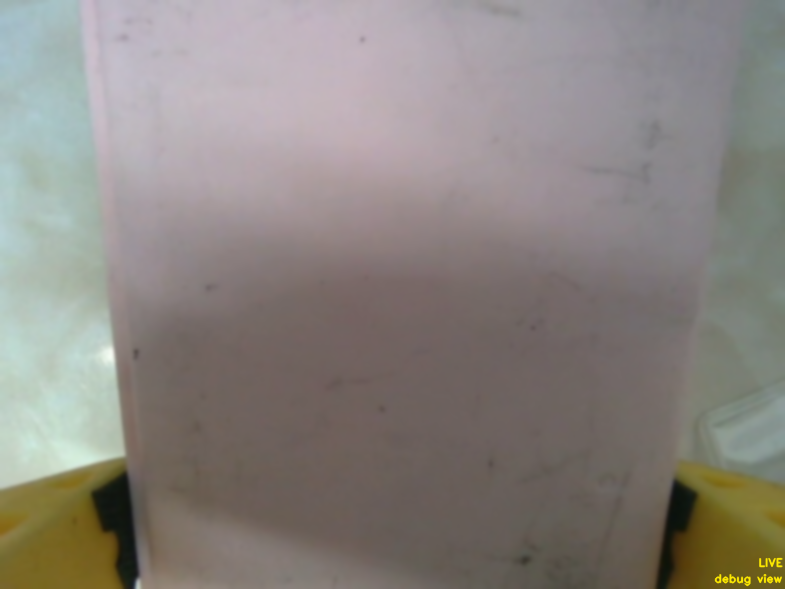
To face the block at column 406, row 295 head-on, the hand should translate 0.1 centimeters to the right and 4.4 centimeters up.
